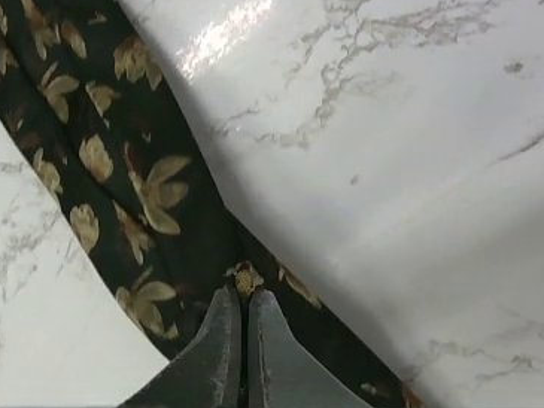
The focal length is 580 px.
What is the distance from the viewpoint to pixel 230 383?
8.9 cm

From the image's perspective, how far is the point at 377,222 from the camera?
264 mm

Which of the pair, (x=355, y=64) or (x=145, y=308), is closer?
(x=355, y=64)

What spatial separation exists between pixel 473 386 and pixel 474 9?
0.167 m

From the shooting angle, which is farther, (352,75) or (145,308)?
(145,308)

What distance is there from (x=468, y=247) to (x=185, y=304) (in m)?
0.131

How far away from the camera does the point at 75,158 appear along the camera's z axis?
0.276m

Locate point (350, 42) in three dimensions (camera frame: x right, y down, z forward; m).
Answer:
(0.034, -0.069, 0.254)

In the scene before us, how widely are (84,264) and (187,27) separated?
0.418 feet

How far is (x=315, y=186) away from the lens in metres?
0.267

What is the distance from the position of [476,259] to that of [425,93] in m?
0.077

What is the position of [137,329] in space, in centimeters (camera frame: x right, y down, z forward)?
(-6.8, 6.4, 29.3)

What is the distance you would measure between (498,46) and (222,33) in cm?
11.8

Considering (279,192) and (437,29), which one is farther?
(279,192)

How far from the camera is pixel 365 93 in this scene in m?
0.256

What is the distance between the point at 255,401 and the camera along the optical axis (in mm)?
82

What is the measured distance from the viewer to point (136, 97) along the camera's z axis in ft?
0.868

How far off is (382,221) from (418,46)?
0.251 feet

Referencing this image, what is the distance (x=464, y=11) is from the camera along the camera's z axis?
245 millimetres

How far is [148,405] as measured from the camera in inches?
3.00

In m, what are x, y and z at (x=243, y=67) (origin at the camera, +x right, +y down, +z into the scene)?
(-0.013, -0.061, 0.264)
